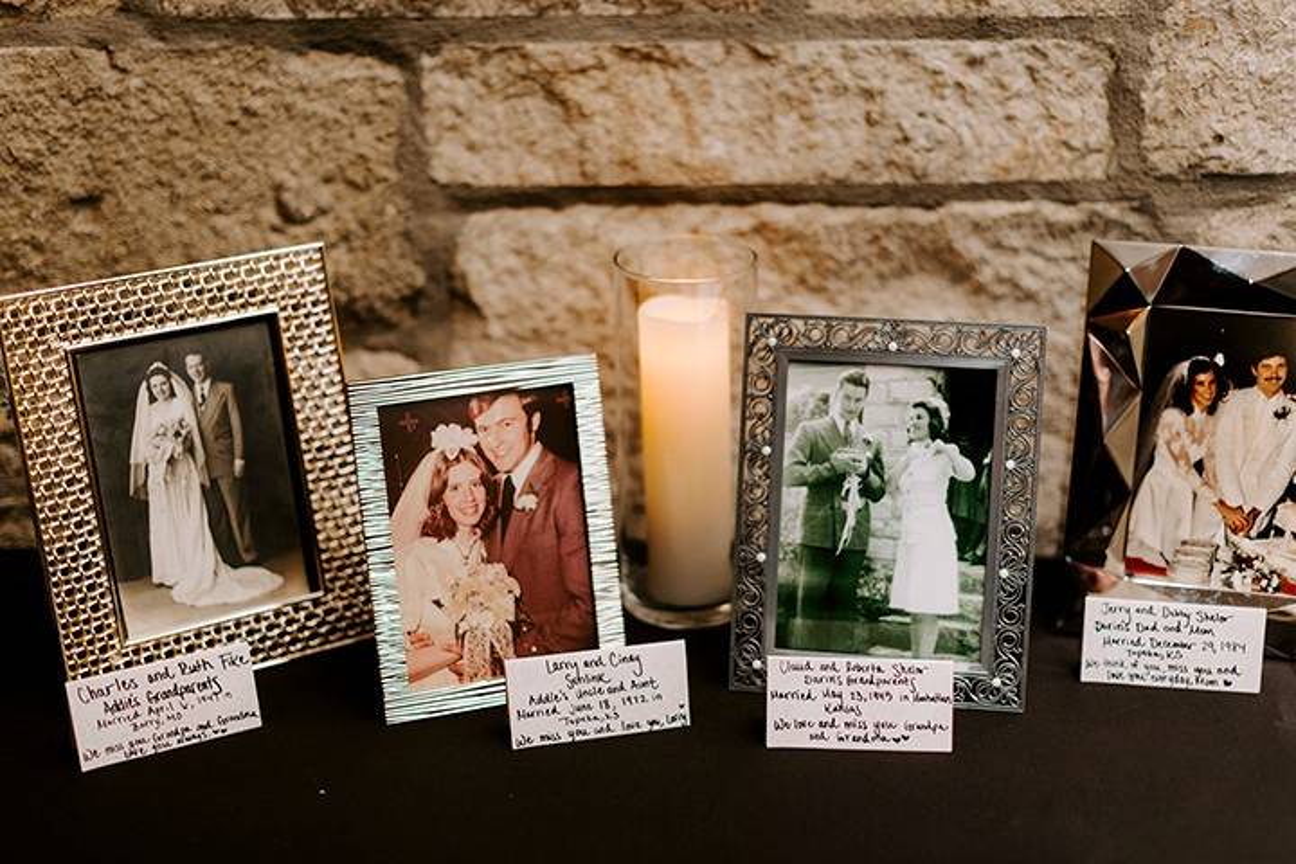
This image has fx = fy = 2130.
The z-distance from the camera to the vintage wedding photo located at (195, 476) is 1.151 meters.
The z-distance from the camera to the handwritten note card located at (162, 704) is 1.119 meters.
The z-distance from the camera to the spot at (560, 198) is 1.266 meters.
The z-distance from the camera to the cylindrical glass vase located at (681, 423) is 1.194 meters.
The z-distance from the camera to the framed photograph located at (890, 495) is 1.131 meters.
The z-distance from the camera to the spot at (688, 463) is 1.206 meters.
